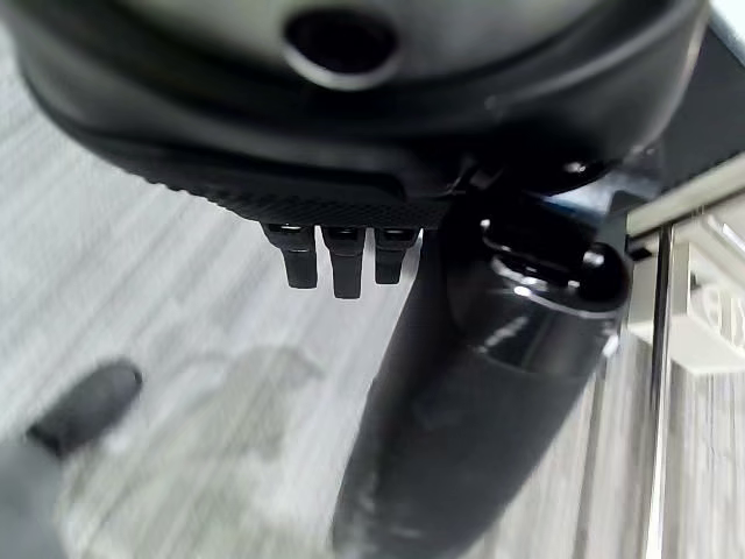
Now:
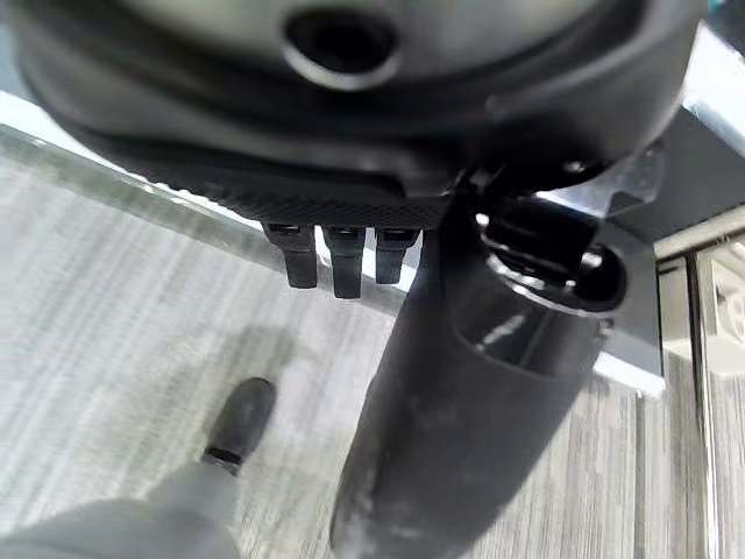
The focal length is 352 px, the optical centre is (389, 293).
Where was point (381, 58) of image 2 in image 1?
on the gripper
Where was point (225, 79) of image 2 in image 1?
on the gripper
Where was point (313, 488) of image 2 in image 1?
[226, 380]
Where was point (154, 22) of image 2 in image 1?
on the gripper
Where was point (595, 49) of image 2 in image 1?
on the gripper
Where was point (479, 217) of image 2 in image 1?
moved
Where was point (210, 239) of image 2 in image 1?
hidden
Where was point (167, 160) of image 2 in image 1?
on the gripper
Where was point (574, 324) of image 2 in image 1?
on the gripper
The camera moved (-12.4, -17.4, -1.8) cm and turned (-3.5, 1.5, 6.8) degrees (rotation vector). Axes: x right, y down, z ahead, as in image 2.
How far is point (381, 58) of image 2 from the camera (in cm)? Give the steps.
Match in image 1: it moves with the camera, so can't triangulate
Estimated depth ≈ 4.3 cm
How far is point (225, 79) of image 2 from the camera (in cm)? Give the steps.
Match in image 1: it moves with the camera, so can't triangulate
Estimated depth ≈ 4.5 cm
